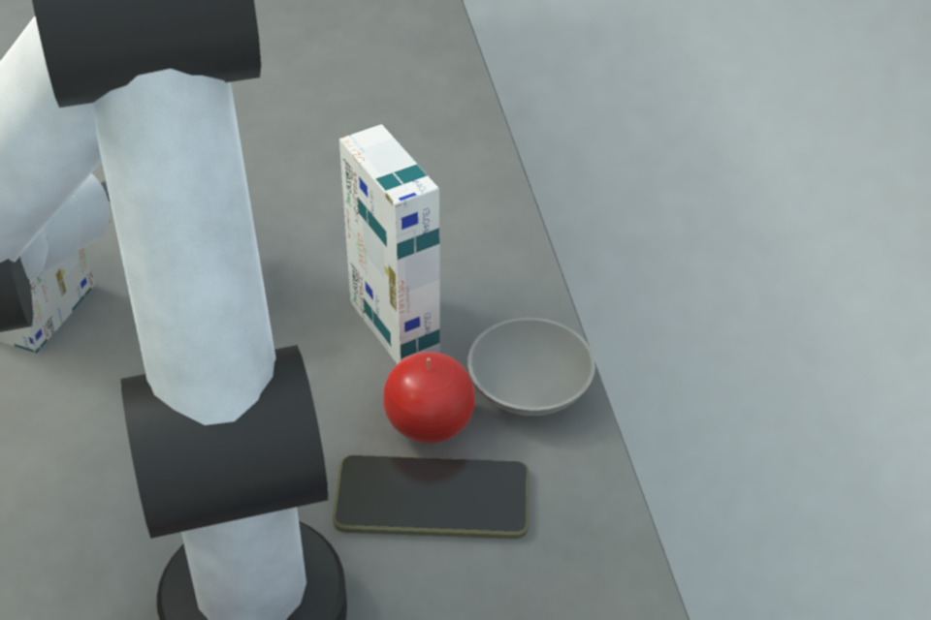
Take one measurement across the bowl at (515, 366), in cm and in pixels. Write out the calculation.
Real size ≈ 10.1 cm
Endpoints: (468, 366), (594, 366)
Size in the image = 594 - 468 = 126 px
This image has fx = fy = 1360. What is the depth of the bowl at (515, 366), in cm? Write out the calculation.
Depth = focal length * real size / size in the image = 1360 * 10.1 / 126 = 109.0 cm
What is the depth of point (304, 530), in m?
0.96
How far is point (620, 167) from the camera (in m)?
2.37
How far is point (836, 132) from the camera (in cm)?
244.9
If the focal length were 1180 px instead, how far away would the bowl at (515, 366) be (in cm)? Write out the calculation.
Depth = focal length * real size / size in the image = 1180 * 10.1 / 126 = 94.6 cm
